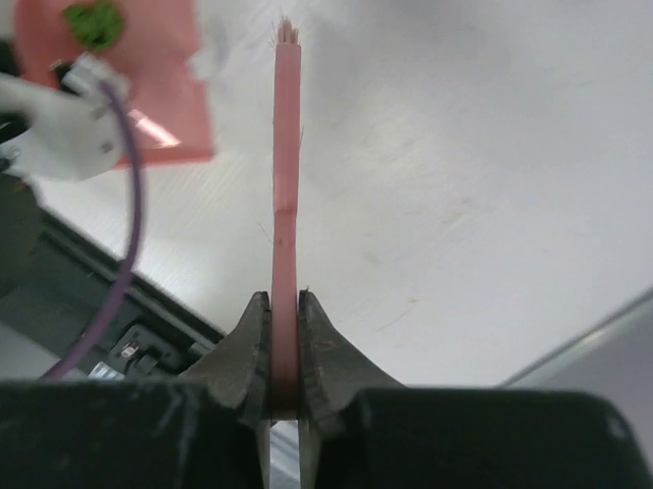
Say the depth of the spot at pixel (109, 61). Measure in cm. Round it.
33 cm
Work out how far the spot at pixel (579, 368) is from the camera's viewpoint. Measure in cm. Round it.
47 cm
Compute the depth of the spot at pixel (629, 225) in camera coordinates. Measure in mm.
390 mm
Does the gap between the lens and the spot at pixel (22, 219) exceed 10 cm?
yes
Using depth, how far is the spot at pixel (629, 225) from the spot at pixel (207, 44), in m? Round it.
0.38 m
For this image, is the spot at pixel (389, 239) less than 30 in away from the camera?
yes
